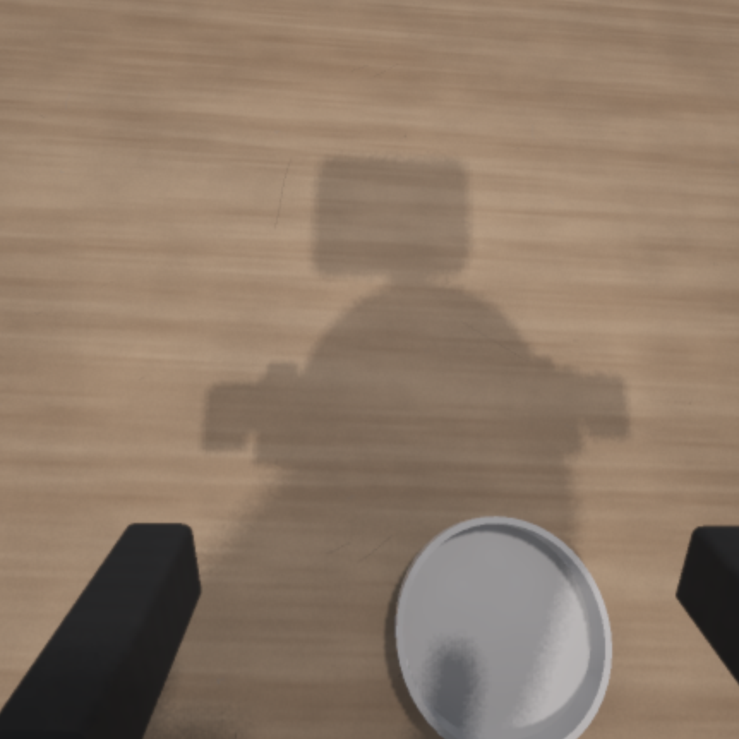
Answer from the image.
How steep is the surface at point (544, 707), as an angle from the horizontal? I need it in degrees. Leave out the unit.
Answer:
0
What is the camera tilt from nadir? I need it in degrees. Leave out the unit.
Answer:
15
